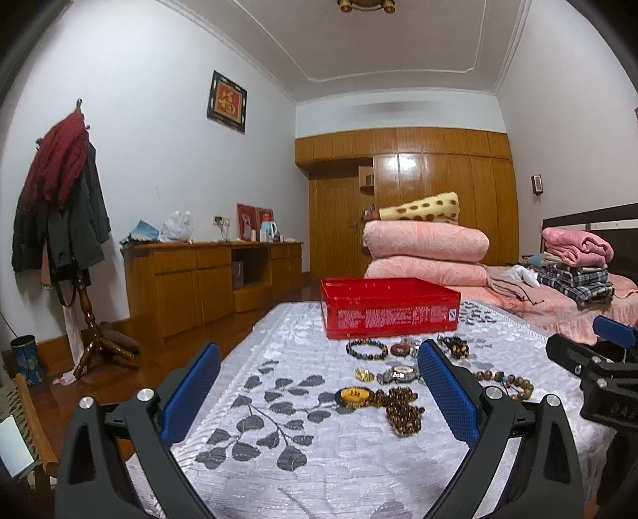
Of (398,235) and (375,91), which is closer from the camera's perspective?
(398,235)

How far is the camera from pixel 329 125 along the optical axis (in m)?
3.607

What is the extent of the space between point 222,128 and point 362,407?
2869 millimetres

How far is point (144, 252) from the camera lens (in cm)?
128.0

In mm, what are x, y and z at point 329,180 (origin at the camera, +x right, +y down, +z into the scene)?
(179, -1641, 4215)

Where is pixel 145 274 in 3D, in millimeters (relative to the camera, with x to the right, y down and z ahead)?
(-1123, 20, 1297)

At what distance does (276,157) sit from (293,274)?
5.827 feet

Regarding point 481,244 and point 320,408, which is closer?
point 320,408

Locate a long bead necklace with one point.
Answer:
[401, 409]

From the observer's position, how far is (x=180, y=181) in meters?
1.847

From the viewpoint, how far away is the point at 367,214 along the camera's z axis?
3749 millimetres

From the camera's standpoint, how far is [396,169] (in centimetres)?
332.0

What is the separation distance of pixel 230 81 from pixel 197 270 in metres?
2.367

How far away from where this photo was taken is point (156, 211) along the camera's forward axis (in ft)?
5.398

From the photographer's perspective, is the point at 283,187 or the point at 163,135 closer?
the point at 163,135

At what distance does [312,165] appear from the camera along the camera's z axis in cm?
395.6

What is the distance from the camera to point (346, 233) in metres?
4.167

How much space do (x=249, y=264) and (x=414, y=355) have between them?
234.8cm
